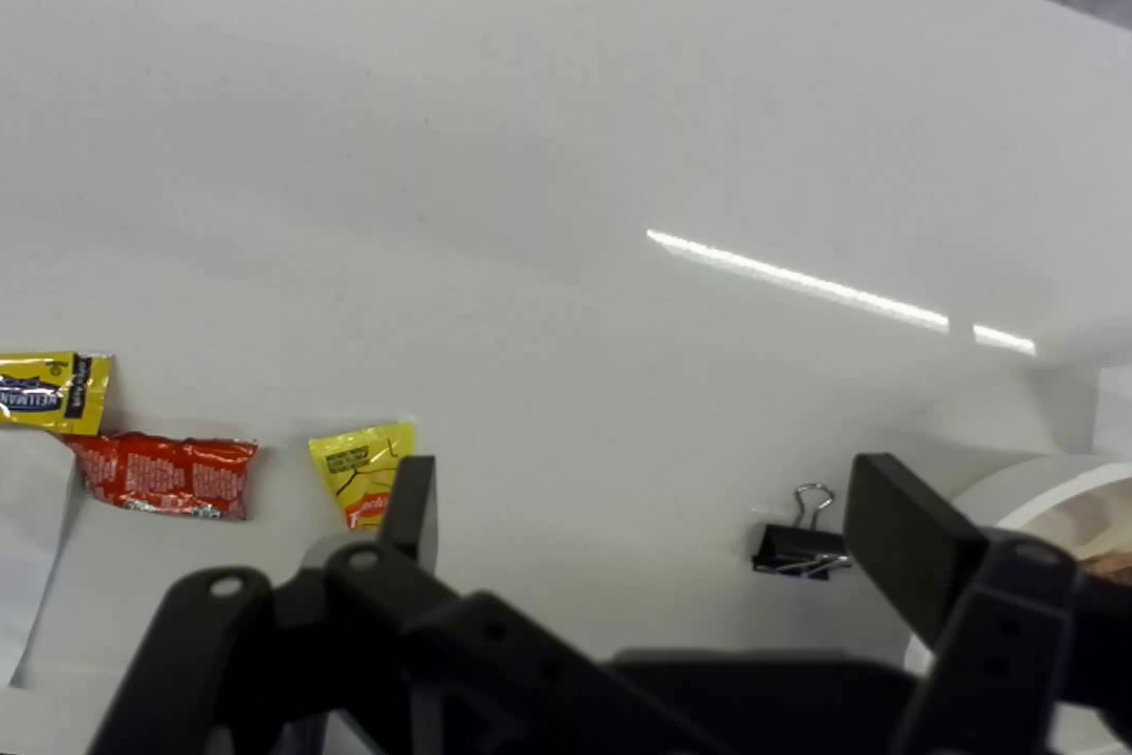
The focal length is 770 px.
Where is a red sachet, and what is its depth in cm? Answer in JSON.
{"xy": [167, 474], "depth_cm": 27.6}
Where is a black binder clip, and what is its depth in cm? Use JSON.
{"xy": [801, 552], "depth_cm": 30.7}
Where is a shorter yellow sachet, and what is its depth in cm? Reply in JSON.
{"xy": [360, 468], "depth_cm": 28.5}
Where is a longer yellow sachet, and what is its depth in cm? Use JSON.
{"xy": [26, 393], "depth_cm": 26.2}
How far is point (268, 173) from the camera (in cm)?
25.2
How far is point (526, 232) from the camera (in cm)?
26.4
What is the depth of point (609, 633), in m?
0.328
